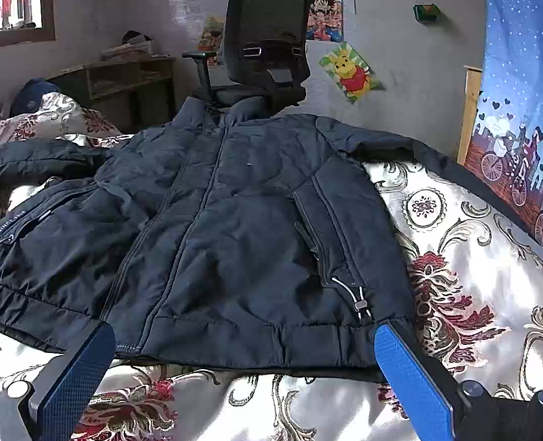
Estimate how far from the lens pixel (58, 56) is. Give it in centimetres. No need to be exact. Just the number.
112

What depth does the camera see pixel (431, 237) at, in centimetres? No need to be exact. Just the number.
32

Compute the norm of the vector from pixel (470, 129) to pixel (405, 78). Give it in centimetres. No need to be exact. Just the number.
84

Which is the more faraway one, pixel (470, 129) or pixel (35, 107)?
pixel (470, 129)

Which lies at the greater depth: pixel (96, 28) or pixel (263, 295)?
pixel (96, 28)

